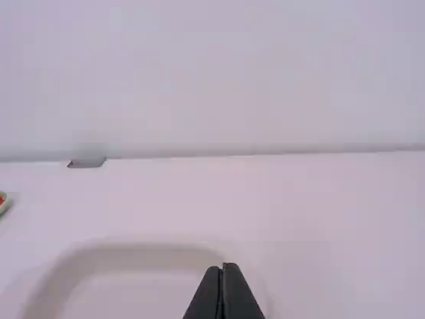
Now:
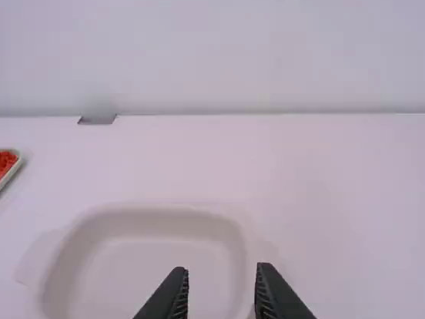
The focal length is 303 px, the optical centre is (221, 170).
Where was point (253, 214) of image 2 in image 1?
[236, 248]
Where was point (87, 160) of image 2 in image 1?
[73, 201]
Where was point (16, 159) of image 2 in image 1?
[2, 200]
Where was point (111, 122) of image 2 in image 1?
[99, 166]
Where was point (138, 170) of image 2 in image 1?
[124, 209]
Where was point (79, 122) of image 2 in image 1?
[69, 166]
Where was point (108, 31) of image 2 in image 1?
[100, 82]
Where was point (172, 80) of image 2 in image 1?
[158, 125]
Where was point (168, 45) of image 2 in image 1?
[156, 93]
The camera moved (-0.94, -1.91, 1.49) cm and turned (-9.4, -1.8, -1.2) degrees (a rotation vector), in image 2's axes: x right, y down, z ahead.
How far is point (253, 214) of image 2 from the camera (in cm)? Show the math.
In image 1: (236, 248)
Lens distortion: small
Corrected for the turn = (236, 248) rotated by (9.4, 1.8, 1.2) degrees = (244, 197)
Parallax in y = 197 − 214 = -17 px
Pixels from centre = 197 − 170 = 27 px
Depth = (focal length × move down − pixels from centre × move ahead) / parallax = (303 × (-1.91) − 27 × 1.49) / (-17) = (-578.73 − 40.23) / (-17) = -618.96 / (-17) = 36.4 cm
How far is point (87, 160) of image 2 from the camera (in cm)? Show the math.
In image 1: (73, 201)
Lens distortion: small
Corrected for the turn = (73, 201) rotated by (9.4, 1.8, 1.2) degrees = (85, 148)
Parallax in y = 148 − 160 = -12 px
Pixels from centre = 148 − 170 = -22 px
Depth = (focal length × move down − pixels from centre × move ahead) / parallax = (303 × (-1.91) − (-22) × 1.49) / (-12) = (-578.73 − (-32.78)) / (-12) = -545.95 / (-12) = 45.5 cm
